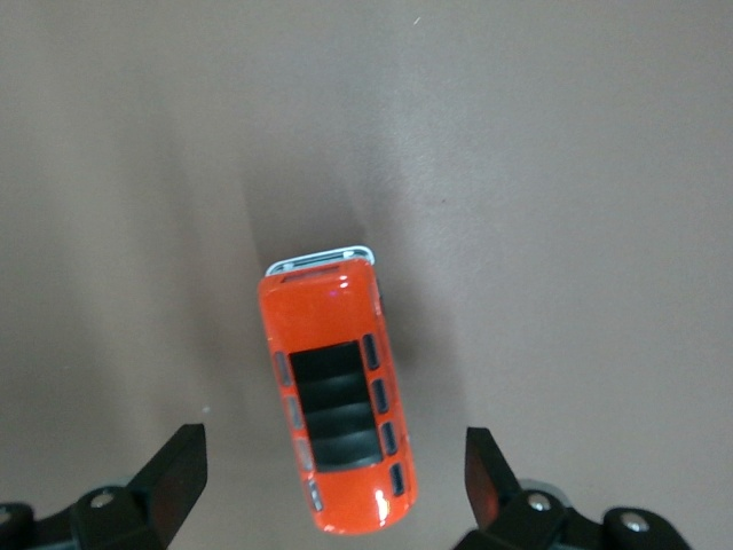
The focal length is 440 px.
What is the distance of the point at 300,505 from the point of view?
0.767ft

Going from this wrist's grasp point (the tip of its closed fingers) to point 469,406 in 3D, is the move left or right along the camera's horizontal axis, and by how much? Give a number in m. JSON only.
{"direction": "right", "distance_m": 0.062}

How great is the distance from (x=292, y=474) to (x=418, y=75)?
8.23 inches

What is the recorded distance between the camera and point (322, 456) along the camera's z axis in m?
0.173

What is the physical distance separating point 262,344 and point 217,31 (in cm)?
14.8

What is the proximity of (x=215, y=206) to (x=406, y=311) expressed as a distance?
105mm

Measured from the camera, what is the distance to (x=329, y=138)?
20.8cm

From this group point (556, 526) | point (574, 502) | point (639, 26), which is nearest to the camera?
point (556, 526)

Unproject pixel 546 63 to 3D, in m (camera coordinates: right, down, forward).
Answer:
(0.083, -0.100, 0.205)

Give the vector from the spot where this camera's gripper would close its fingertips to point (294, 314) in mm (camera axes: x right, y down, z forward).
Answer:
(-17, -45, 4)

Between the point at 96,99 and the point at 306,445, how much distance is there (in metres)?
0.183

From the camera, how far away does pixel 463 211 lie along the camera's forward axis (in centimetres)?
21.4

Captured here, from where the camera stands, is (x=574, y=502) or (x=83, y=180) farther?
(x=574, y=502)

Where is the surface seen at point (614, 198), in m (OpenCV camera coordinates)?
(0.119, -0.038, 0.214)

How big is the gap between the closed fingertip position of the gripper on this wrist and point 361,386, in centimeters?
2.0

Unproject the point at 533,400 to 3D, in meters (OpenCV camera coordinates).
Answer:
(0.084, 0.064, 0.228)

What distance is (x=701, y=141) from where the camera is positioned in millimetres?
211

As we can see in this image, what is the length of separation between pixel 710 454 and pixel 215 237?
0.280m

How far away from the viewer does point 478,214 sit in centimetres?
21.4

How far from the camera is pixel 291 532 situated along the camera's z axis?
0.774 feet

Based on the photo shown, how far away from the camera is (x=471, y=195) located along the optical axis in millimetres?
213

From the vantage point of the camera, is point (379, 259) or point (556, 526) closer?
point (556, 526)

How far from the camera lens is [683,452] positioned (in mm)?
233

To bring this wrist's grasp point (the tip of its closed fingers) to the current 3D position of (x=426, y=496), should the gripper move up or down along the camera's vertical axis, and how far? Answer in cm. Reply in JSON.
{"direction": "down", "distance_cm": 5.7}

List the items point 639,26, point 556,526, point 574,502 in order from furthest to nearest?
point 574,502, point 639,26, point 556,526

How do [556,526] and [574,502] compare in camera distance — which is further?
[574,502]

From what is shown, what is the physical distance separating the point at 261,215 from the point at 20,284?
0.125 metres
